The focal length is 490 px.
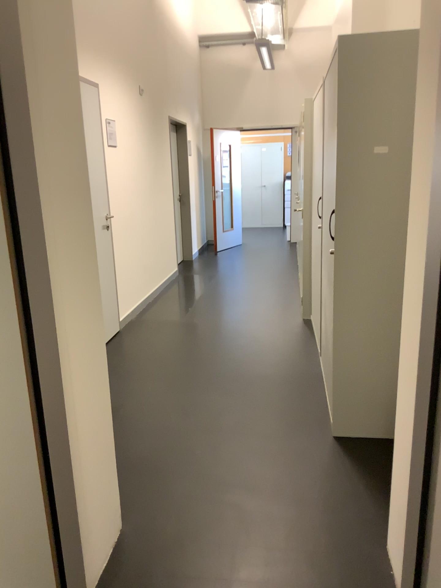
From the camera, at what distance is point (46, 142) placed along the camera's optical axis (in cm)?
130

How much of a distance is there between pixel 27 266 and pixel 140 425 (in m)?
1.73

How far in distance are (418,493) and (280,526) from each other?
874 millimetres

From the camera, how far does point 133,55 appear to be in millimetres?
4762

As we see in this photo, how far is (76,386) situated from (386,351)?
1.55 metres

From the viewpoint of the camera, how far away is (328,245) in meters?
2.38

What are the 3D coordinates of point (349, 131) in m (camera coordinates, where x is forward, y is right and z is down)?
(2.16, 0.57, -0.69)

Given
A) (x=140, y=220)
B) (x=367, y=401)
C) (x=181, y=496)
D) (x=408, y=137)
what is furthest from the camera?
(x=140, y=220)

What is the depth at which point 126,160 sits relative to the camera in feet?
14.8

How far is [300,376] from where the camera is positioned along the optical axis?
3225mm

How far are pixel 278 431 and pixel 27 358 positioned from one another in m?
1.74

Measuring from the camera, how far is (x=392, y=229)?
7.21 feet

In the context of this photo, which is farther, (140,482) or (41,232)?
(140,482)

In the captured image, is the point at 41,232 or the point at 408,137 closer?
the point at 41,232

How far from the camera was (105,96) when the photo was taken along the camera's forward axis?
160 inches

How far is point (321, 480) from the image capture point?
215 centimetres

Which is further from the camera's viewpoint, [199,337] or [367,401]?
[199,337]

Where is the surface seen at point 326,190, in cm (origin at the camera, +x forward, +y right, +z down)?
(232, 51, -46)

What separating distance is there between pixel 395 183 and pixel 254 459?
142 centimetres

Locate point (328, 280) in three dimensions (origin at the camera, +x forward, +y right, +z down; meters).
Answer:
(2.42, 0.54, -0.04)

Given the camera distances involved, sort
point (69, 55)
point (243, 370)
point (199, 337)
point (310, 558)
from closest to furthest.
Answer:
point (69, 55) < point (310, 558) < point (243, 370) < point (199, 337)

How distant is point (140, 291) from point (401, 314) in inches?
146

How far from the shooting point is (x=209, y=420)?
8.87ft
